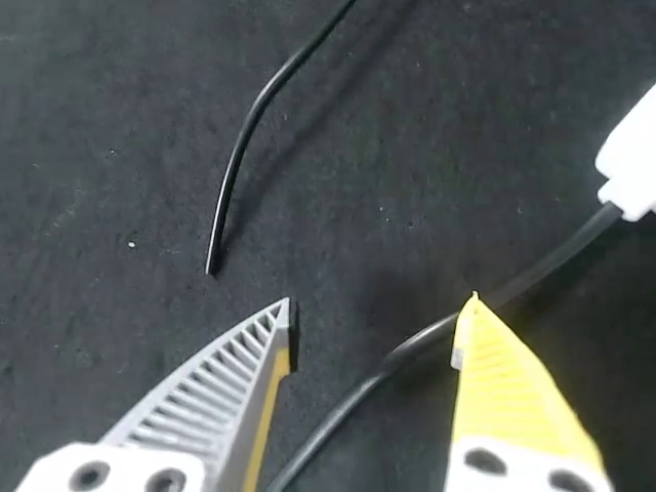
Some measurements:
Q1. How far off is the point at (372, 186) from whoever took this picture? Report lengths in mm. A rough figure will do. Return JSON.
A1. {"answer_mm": 158}

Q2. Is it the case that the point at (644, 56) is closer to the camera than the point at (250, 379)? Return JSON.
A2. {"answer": false}

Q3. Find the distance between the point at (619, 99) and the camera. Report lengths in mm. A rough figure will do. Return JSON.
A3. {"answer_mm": 140}

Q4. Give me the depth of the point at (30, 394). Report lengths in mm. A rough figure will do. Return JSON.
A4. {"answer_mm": 183}

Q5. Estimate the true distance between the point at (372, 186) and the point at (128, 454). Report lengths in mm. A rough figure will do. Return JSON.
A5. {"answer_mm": 110}

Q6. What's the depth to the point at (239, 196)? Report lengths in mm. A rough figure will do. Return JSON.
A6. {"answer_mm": 173}

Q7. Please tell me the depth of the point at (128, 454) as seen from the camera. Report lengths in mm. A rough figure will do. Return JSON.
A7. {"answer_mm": 74}

